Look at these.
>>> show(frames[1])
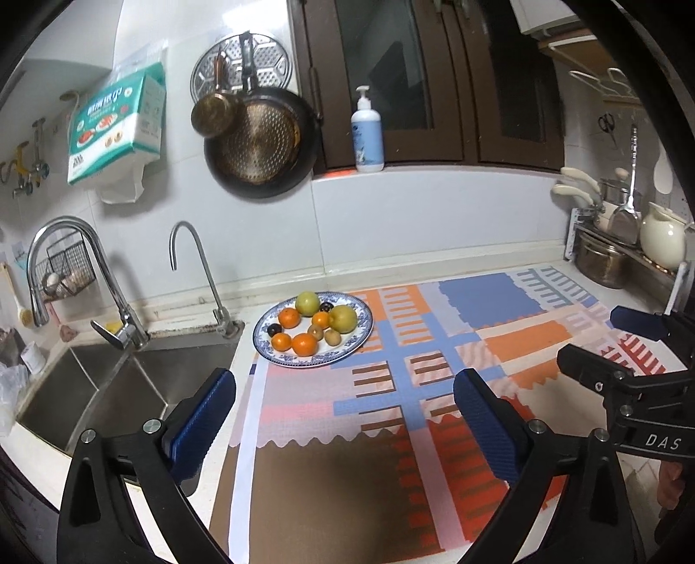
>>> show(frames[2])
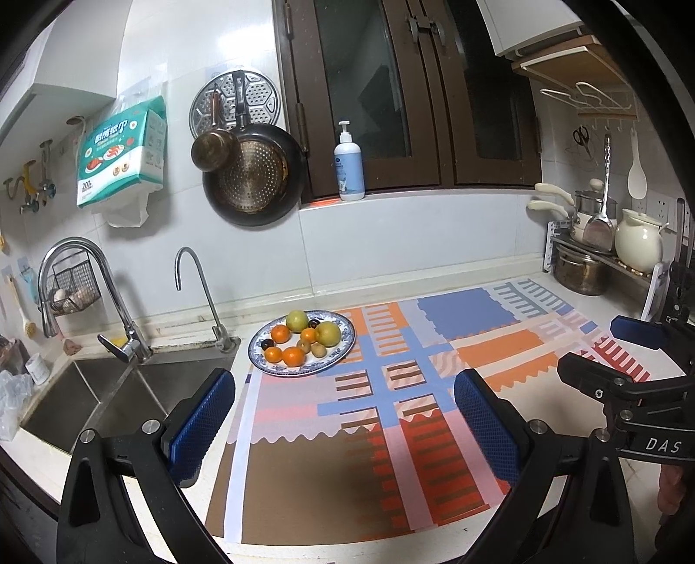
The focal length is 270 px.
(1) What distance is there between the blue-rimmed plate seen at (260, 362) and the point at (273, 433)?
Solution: about 164 millimetres
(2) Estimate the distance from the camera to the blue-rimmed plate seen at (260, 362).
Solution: about 471 millimetres
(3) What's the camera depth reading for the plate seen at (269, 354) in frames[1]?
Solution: about 417 millimetres
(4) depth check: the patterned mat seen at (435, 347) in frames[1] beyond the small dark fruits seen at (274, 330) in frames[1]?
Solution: no
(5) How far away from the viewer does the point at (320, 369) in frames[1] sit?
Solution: about 391 millimetres
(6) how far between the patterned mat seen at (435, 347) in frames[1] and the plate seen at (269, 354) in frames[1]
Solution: about 266 millimetres
